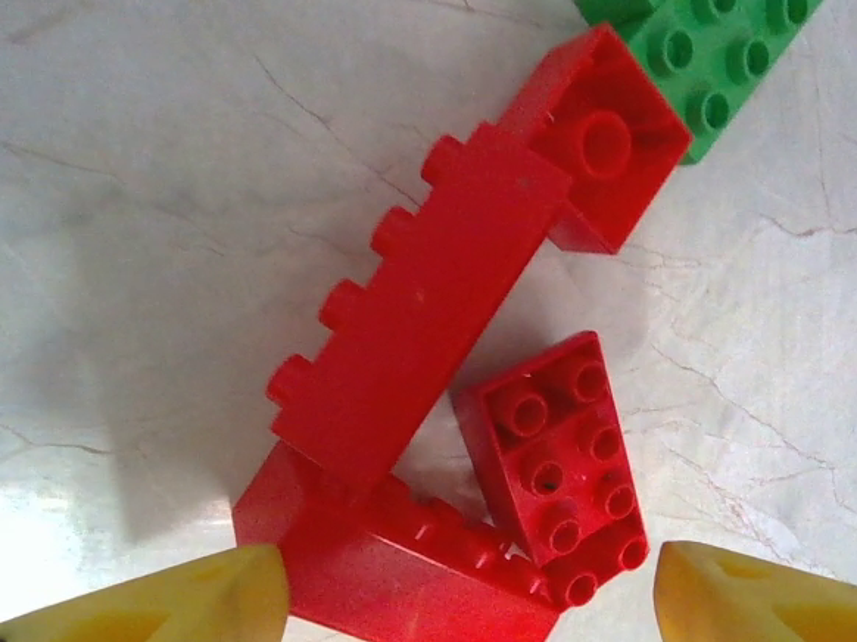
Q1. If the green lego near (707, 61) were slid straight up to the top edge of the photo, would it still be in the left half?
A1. no

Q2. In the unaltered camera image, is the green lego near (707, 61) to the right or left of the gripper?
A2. right

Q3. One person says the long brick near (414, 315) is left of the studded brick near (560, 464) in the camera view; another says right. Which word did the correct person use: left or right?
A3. left

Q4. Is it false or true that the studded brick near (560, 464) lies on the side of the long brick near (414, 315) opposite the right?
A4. false

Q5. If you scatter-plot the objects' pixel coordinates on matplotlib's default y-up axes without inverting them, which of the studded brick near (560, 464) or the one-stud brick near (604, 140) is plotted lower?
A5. the one-stud brick

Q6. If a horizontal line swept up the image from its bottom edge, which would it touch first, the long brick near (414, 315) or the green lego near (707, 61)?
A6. the long brick

